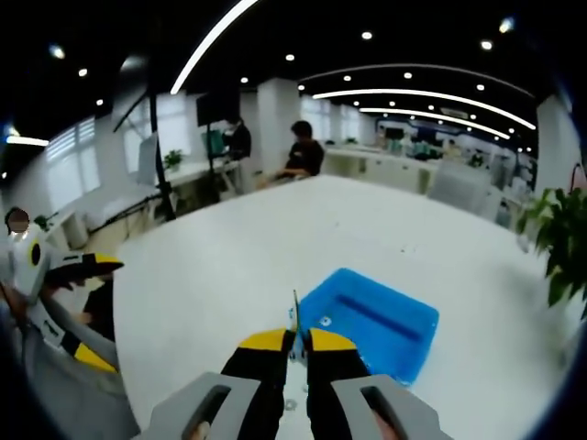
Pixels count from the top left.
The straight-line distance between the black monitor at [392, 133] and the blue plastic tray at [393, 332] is 5343 millimeters.
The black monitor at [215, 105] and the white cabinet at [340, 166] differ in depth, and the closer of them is the black monitor.
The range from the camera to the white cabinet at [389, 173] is 2311 millimeters.
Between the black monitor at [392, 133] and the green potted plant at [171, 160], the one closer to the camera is the green potted plant.
